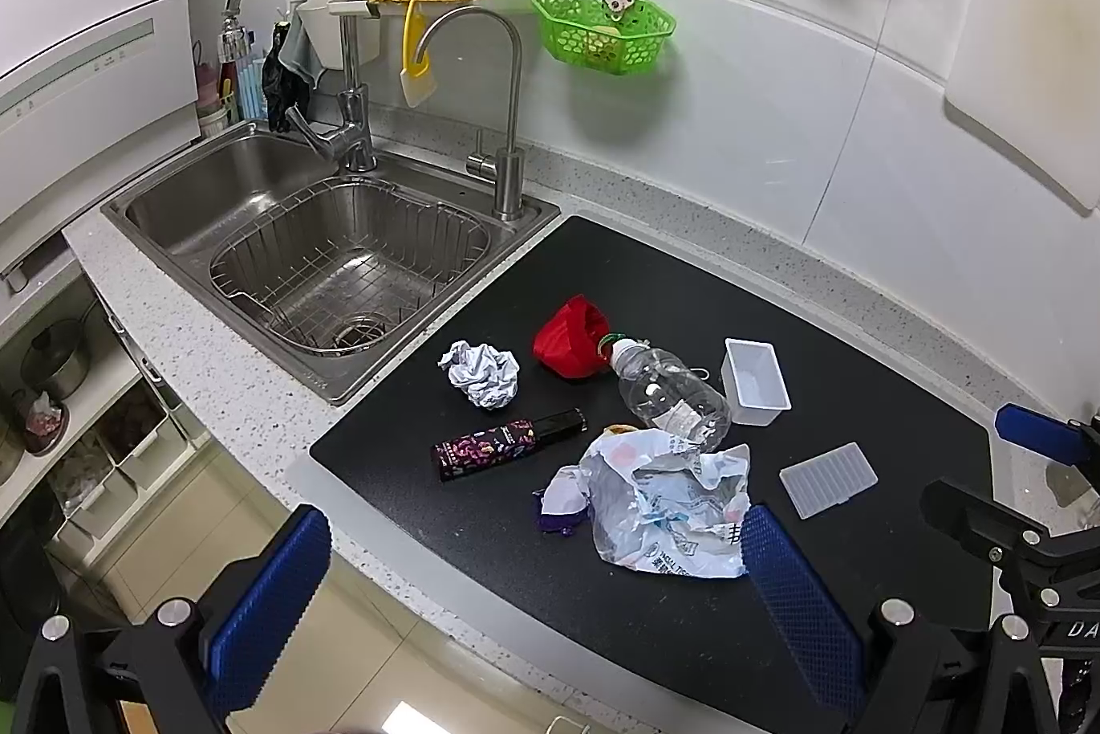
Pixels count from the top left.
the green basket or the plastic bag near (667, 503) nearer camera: The plastic bag.
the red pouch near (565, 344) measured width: 6.3 centimeters.
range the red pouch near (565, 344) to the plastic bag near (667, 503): 16.0 centimeters.
